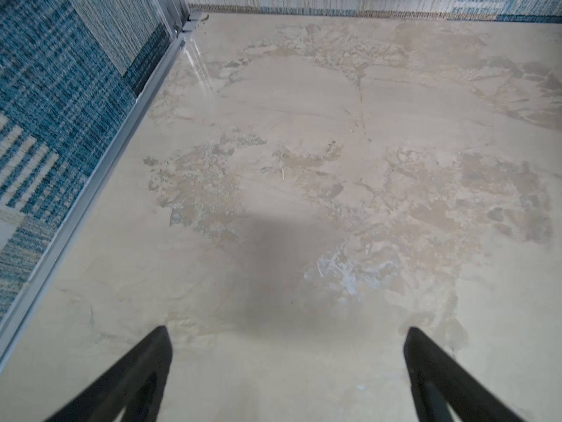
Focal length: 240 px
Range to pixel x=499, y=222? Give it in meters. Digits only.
0.190
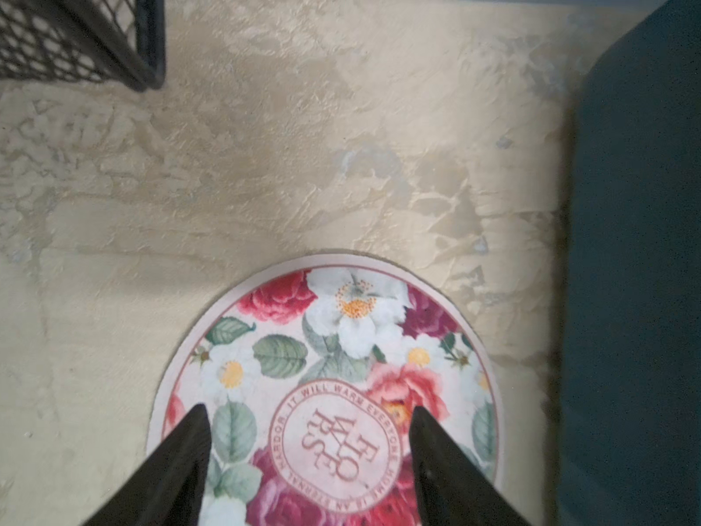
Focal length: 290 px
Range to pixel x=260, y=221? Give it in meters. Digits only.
0.143
